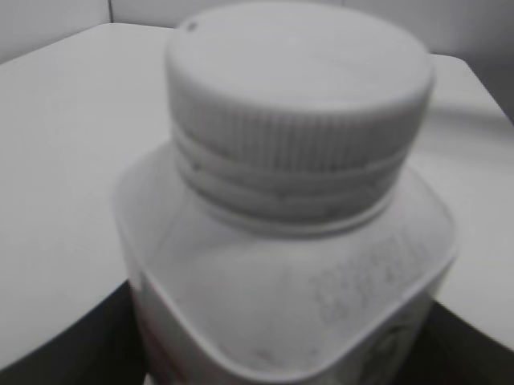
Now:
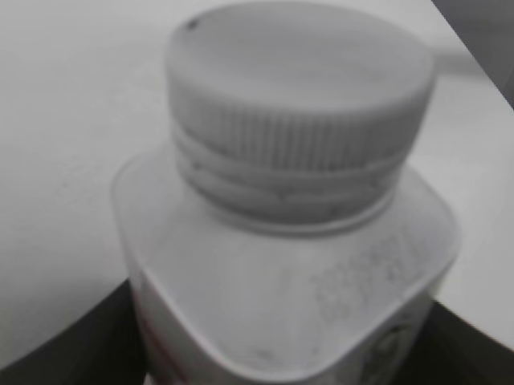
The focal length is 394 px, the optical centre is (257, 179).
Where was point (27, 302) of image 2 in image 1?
hidden
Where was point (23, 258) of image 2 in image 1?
hidden
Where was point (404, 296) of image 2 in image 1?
on the gripper
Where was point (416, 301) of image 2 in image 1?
on the gripper
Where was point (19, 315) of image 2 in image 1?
hidden
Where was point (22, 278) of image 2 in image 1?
hidden
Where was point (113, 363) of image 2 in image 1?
on the gripper
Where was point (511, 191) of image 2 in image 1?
out of view
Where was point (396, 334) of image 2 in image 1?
on the gripper
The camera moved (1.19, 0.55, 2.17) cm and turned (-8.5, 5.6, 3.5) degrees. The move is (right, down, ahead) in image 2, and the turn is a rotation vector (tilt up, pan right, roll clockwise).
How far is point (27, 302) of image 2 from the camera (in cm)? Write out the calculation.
In image 1: hidden, so can't triangulate
Depth ≈ 14.5 cm
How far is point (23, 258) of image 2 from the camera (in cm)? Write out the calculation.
In image 1: hidden, so can't triangulate
Depth ≈ 15.8 cm
